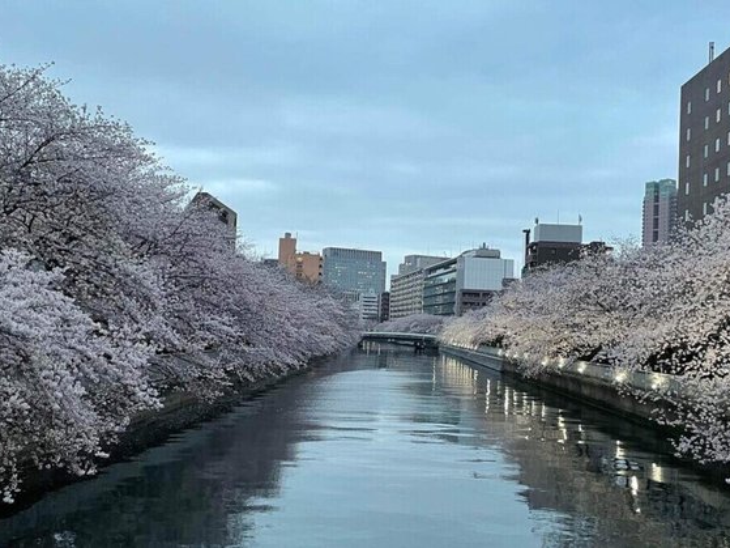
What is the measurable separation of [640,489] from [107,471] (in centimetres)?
1326

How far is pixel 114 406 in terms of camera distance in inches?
672

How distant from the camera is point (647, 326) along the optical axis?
34.3 meters

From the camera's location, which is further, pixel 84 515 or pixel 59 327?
pixel 84 515

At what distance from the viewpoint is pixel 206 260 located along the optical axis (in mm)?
30064

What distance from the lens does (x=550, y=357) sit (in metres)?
55.8

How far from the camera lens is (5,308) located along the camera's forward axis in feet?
35.5

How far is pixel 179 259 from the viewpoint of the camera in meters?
28.6

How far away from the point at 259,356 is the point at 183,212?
1152 centimetres

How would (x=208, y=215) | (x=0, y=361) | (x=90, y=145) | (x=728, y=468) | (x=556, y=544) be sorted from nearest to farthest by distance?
(x=0, y=361) < (x=556, y=544) < (x=90, y=145) < (x=728, y=468) < (x=208, y=215)

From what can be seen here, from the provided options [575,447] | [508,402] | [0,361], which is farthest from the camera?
[508,402]

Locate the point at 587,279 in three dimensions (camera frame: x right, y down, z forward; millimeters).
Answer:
(12176, 286, 48215)

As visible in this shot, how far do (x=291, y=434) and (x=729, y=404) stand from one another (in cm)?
1455

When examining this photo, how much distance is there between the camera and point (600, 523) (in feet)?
57.0

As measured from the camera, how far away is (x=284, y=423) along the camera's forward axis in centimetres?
3444

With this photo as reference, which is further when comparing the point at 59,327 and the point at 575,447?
the point at 575,447

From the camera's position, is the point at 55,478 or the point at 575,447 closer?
the point at 55,478

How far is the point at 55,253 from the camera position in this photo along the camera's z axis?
19.4 m

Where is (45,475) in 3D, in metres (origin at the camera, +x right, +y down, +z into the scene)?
(-7.61, 4.79, 21.30)

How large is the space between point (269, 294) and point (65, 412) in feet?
118

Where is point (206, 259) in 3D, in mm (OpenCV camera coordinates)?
(-5345, -486, 30127)

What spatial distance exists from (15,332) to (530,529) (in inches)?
415

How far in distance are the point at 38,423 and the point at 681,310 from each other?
66.4ft
